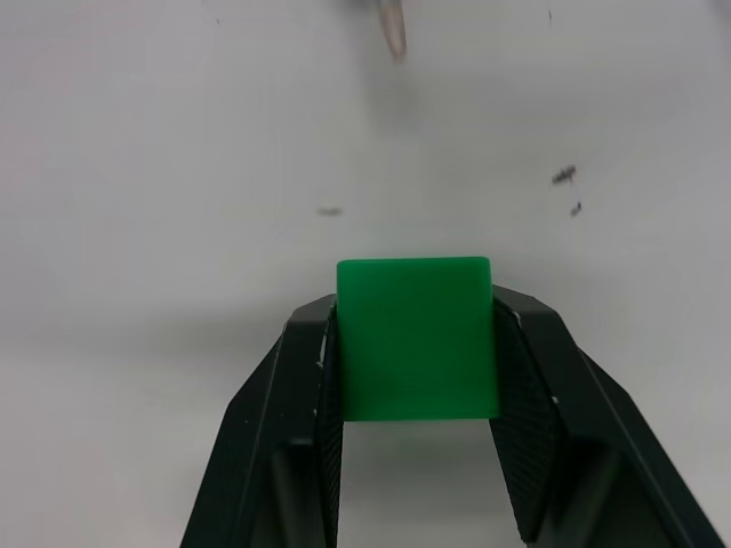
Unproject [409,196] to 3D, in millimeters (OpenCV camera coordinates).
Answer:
(11, -19, 115)

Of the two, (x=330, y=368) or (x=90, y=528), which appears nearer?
(x=330, y=368)

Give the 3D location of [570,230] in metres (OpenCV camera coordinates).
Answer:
(0.052, -0.010, 0.115)

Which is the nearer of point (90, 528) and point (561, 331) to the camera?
point (561, 331)

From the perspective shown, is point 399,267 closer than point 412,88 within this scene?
Yes

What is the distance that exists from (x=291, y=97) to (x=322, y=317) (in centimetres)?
6.7

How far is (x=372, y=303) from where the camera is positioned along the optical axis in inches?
3.17

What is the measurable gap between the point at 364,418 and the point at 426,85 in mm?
87

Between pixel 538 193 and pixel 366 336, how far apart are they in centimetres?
6.6

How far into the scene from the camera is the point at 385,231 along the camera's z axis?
0.11m

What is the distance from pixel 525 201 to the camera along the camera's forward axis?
0.12 m

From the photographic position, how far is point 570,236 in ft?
0.38

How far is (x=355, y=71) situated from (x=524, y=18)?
0.164ft

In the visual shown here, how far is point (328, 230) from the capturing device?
0.11m

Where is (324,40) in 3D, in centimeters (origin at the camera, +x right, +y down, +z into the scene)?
(-1.1, -6.2, 12.0)

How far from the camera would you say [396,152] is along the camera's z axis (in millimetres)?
116

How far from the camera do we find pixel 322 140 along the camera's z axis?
0.12 meters

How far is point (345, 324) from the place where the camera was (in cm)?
8.0

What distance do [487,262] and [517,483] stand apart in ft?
0.12

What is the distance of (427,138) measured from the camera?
117 mm
